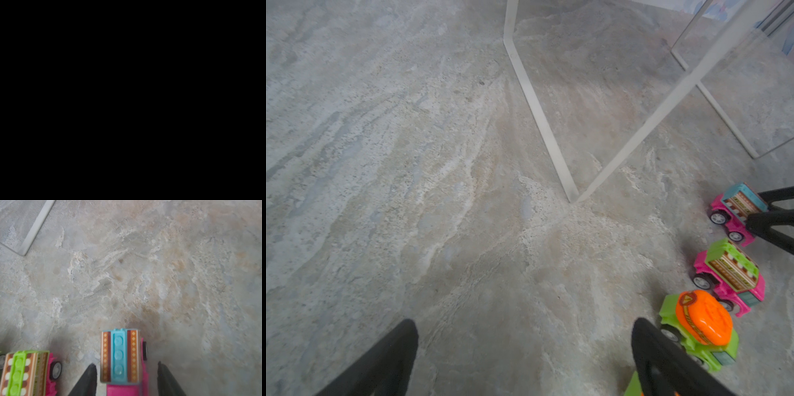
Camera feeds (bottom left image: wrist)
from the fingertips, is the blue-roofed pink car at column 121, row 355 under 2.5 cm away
yes

